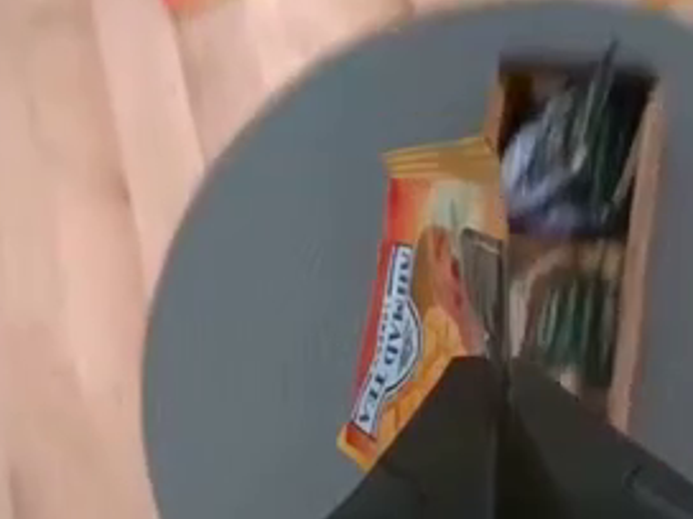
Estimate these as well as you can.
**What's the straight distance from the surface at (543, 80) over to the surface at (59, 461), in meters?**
0.303 meters

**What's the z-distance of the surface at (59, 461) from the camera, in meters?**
0.429 meters

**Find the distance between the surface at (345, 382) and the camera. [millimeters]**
402 millimeters

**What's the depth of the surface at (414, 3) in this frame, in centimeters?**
46.0 centimeters

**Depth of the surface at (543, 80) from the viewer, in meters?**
0.360 meters

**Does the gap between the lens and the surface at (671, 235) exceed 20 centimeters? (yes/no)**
Yes

